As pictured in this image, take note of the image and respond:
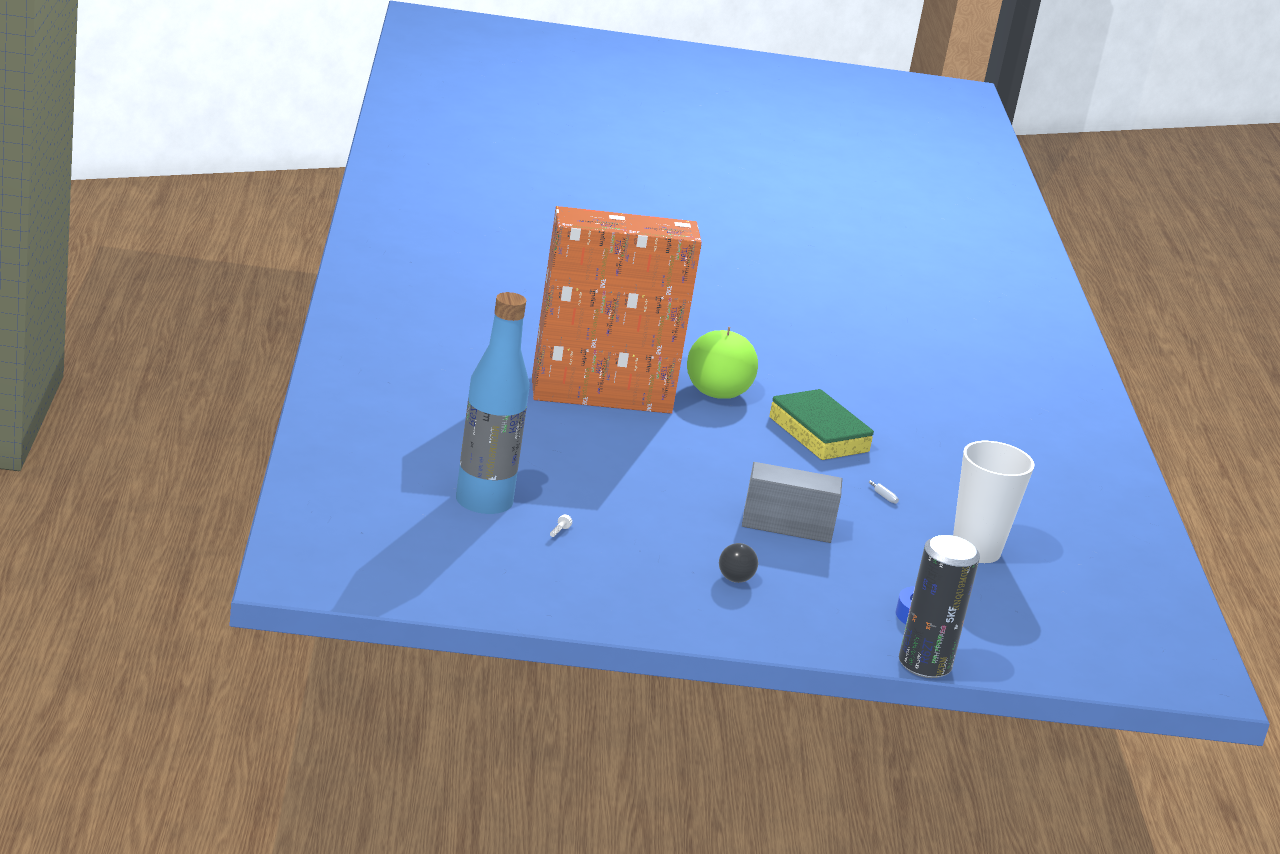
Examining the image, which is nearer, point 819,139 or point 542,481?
point 542,481

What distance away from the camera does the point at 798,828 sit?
3157 mm

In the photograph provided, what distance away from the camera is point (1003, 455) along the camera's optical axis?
8.201ft

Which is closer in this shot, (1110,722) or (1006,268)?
(1110,722)

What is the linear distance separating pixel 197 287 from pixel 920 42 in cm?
146.1

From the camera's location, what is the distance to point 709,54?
3844 mm

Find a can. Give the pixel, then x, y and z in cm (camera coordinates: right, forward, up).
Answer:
(939, 606), at (28.3, 223.9, -17.0)

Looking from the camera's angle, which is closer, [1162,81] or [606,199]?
[606,199]

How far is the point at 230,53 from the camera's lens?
4.712 m

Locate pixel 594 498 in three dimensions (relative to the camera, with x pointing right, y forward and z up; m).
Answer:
(-0.048, 2.495, -0.075)

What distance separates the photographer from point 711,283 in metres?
3.034

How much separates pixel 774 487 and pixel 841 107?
4.530 feet

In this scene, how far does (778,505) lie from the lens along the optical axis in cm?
247.0

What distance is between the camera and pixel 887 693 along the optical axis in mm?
2279

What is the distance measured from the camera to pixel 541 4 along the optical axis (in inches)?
196.09

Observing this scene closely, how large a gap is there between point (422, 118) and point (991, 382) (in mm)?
978

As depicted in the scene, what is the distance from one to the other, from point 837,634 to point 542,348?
52.6 cm

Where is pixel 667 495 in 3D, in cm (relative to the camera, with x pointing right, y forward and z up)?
(2.9, 252.4, -7.3)

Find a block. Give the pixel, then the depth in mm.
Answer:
(792,502), 2467 mm
